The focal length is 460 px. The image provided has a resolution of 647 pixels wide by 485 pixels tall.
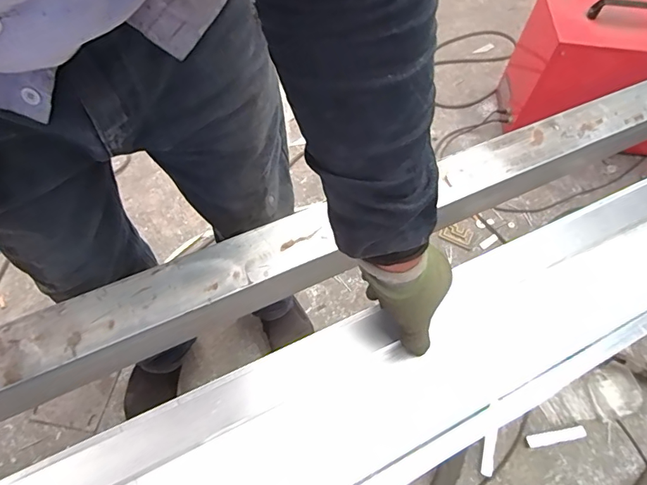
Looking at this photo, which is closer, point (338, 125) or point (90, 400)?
point (338, 125)

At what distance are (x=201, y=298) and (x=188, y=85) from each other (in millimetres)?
248

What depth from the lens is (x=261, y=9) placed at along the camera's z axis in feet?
0.898

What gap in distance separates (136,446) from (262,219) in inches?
14.56

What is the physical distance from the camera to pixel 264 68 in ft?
1.679

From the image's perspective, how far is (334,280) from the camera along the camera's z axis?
3.740ft

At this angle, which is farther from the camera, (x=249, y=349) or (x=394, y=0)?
(x=249, y=349)

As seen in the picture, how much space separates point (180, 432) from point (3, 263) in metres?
0.956

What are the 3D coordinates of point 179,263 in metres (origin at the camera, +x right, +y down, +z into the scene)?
(-0.183, 0.026, 0.581)

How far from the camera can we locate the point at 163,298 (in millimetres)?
553

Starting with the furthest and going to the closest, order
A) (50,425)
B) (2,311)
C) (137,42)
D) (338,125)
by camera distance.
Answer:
(2,311), (50,425), (137,42), (338,125)

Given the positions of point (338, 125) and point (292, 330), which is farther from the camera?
point (292, 330)

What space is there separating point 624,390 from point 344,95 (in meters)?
1.064

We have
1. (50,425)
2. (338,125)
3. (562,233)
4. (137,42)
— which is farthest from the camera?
(50,425)

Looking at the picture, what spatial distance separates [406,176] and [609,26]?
1216 mm

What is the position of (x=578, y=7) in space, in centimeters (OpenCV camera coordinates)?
(66.9, -61.6, 120.1)

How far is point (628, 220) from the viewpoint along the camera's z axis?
24.36 inches

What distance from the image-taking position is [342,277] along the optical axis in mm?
1140

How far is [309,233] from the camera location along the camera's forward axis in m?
0.614

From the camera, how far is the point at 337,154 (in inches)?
12.51

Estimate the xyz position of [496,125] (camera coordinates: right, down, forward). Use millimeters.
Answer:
(555, -374, 1466)

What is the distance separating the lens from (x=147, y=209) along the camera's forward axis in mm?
1218

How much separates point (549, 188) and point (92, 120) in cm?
128.2
